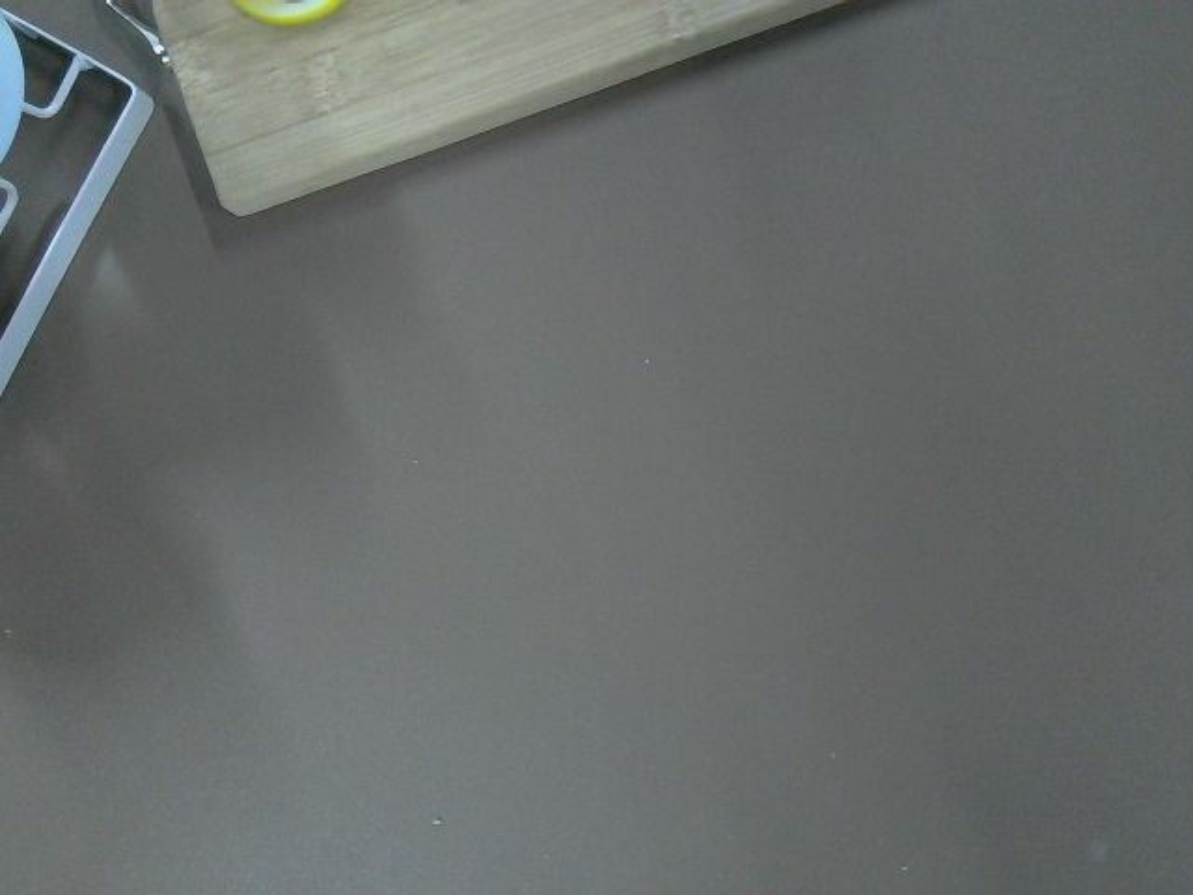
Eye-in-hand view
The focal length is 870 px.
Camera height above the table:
345 mm
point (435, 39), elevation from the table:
16 mm
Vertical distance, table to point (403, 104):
16 mm
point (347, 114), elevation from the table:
15 mm
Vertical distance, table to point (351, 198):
0 mm
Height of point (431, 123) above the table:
16 mm
